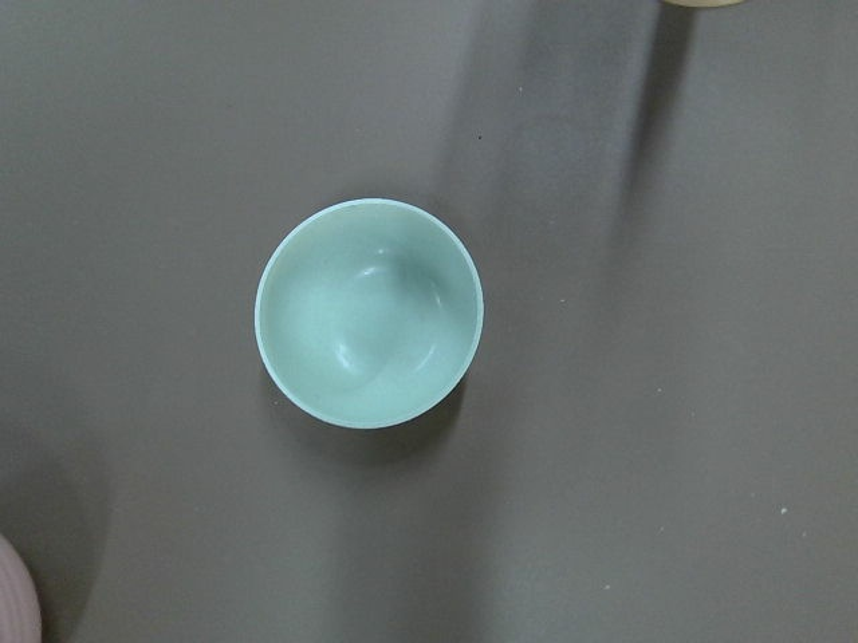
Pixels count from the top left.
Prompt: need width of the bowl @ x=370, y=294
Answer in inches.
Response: 5.3 in.

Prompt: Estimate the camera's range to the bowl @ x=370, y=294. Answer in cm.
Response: 41.4 cm.

